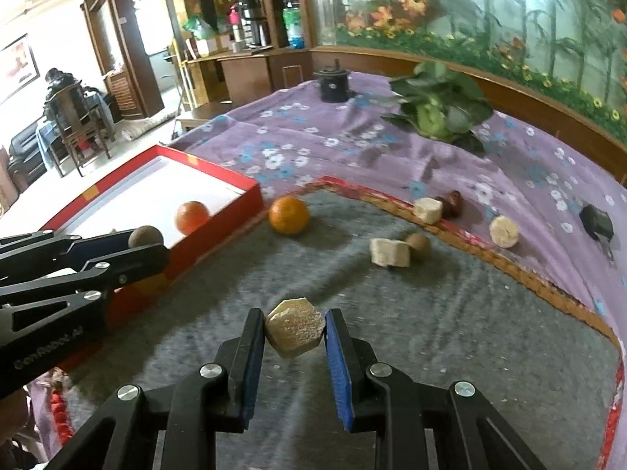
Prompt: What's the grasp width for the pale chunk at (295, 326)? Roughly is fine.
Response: About 24 mm.

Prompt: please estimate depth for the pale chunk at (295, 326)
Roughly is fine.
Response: About 113 mm.

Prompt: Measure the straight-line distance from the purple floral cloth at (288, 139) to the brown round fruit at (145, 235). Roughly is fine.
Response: About 292 mm.

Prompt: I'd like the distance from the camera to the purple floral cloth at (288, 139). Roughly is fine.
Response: About 386 mm.

